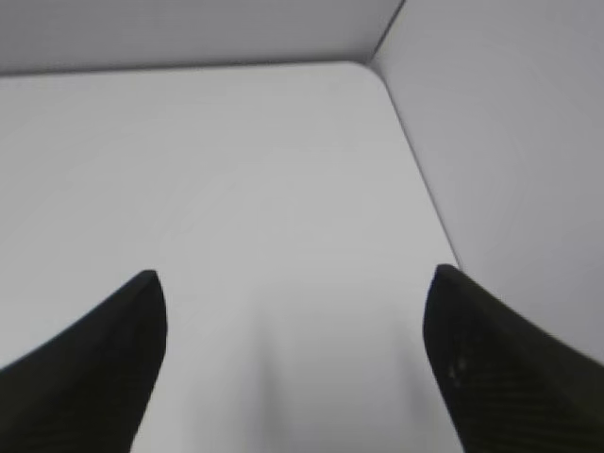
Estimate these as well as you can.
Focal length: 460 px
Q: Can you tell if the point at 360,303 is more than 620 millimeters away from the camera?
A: No.
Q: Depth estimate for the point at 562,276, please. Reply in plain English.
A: The camera is separated from the point at 562,276 by 230 millimeters.
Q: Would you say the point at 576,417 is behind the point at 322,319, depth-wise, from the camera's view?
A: No.
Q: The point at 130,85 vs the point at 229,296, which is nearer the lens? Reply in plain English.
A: Measured from the camera, the closer of the point at 130,85 and the point at 229,296 is the point at 229,296.
